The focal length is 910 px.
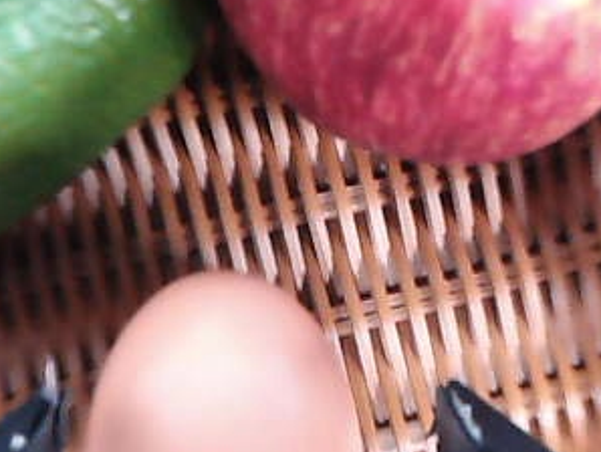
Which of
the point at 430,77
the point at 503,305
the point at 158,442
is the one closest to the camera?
the point at 430,77

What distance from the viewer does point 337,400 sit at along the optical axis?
0.14 metres

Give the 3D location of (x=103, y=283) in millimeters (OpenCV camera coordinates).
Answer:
(-37, 11, 170)

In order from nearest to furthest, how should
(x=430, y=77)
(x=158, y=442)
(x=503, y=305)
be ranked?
(x=430, y=77) < (x=158, y=442) < (x=503, y=305)

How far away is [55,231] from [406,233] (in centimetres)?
6.6

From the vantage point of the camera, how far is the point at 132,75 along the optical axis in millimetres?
134

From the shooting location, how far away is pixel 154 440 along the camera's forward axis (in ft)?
0.43

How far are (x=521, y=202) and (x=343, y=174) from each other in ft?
0.11

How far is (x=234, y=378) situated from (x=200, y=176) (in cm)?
5.1

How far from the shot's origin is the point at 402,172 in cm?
16.9

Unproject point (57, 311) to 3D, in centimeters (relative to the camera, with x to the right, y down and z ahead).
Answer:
(-4.6, 1.6, 17.1)

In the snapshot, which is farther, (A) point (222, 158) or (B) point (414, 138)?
(A) point (222, 158)

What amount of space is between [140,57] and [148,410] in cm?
5.1

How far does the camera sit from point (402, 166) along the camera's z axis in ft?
0.56

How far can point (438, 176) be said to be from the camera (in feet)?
0.56

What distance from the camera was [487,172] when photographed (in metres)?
0.17

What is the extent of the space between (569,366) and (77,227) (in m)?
0.09

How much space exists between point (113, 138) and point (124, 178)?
2.7cm

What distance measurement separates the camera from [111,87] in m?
0.13

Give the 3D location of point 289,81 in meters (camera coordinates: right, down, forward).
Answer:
(-0.002, -0.020, 0.126)

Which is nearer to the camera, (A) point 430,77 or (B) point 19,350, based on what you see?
(A) point 430,77

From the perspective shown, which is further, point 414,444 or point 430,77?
point 414,444

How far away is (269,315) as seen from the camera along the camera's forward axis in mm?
139
